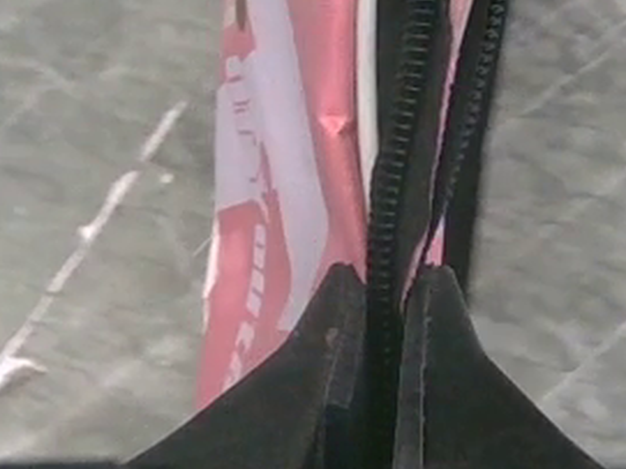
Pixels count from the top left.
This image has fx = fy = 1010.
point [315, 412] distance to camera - 4in
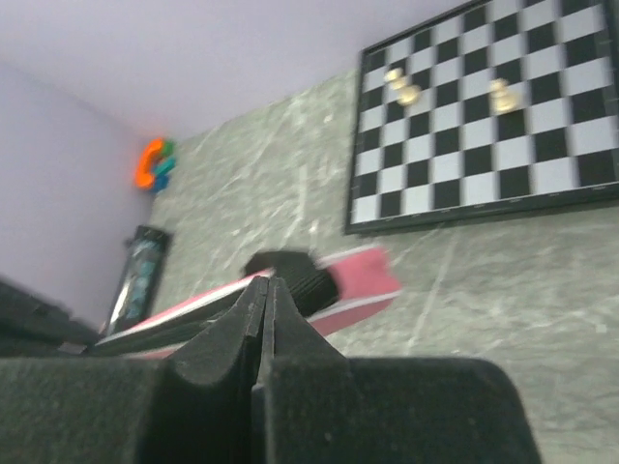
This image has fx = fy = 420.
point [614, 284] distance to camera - 15in
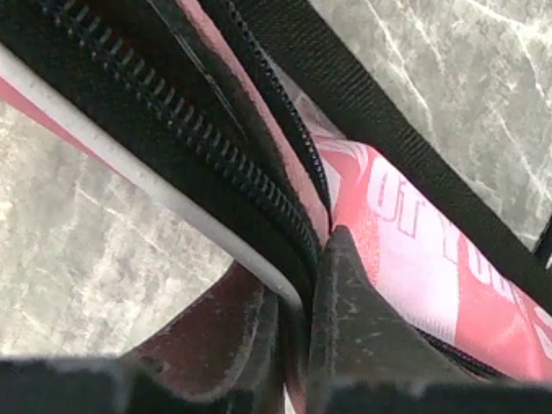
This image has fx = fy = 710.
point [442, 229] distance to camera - 8in
